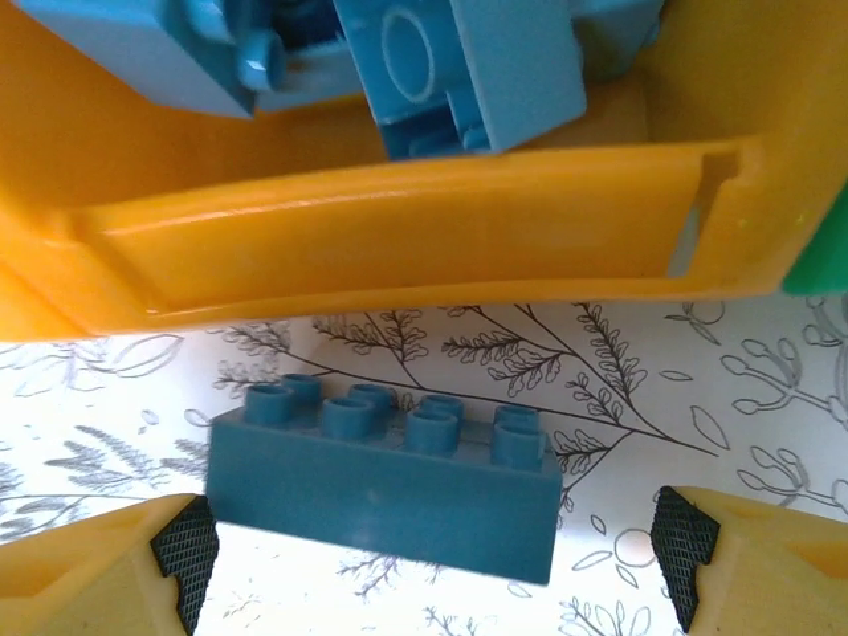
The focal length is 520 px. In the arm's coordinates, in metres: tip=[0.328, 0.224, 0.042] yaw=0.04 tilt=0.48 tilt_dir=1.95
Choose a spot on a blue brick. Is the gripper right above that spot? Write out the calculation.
Blue brick: at (384, 492)
Going straight down, the gripper lands at: (434, 514)
Offset right in the picture ≈ -0.008 m
Offset up in the picture ≈ 0.006 m
Picture right, in the arm's axes = (cos(yaw), sin(yaw)) = (cos(0.04), sin(0.04)) = (0.999, 0.040)
Picture up, in the arm's axes = (-sin(yaw), cos(yaw)) = (-0.040, 0.999)
Move = offset right × picture right + offset up × picture up = -0.008 × (0.999, 0.040) + 0.006 × (-0.040, 0.999) = (-0.008, 0.006) m
Target = tip + move = (0.328, 0.224) + (-0.008, 0.006) = (0.320, 0.230) m
Distance to move = √((-0.008)² + 0.006²) = 0.010 m
Lined up (within 0.02 m)? 0.010 < 0.02, so yes
